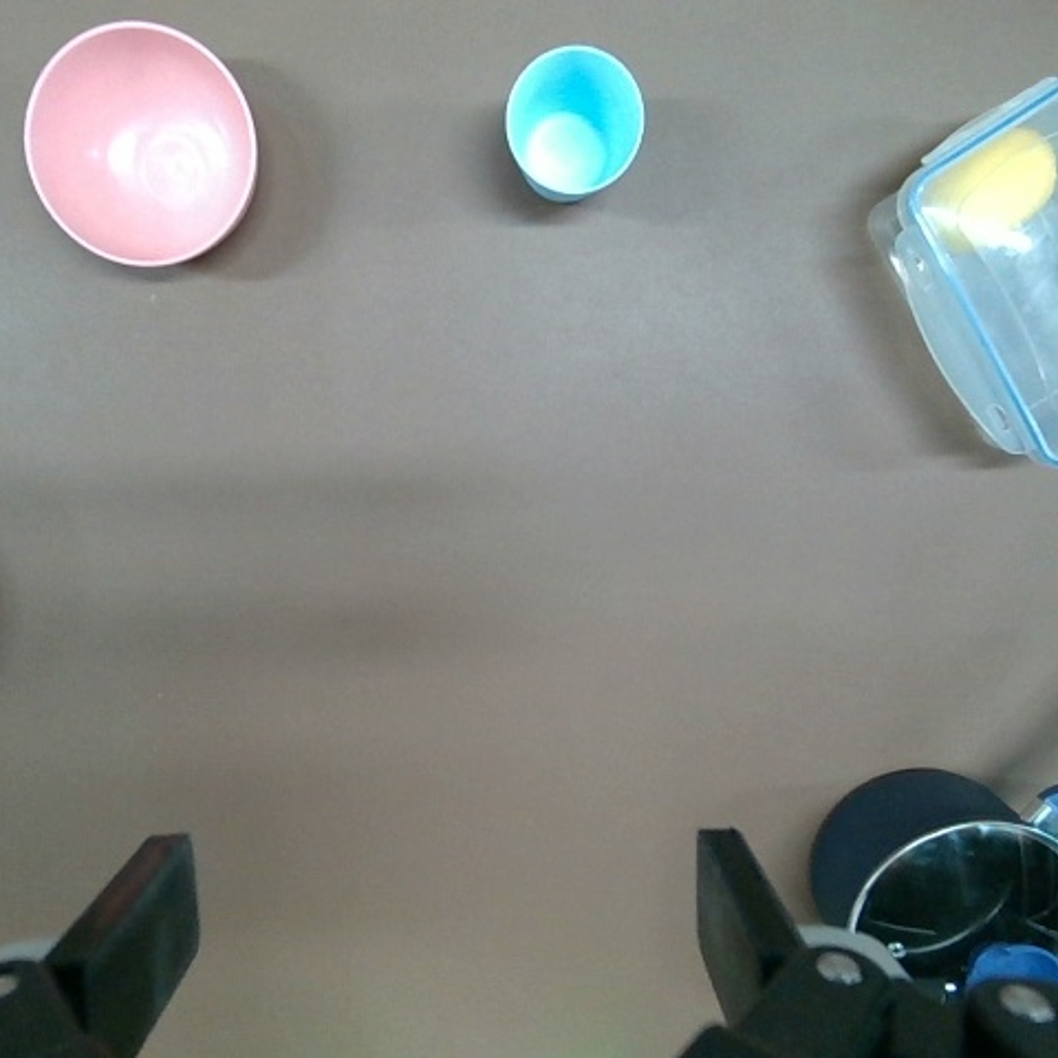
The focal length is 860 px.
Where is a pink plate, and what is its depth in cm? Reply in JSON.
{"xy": [139, 133], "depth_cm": 53.3}
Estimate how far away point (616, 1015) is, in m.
0.663
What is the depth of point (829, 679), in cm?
61.3
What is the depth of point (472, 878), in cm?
64.1
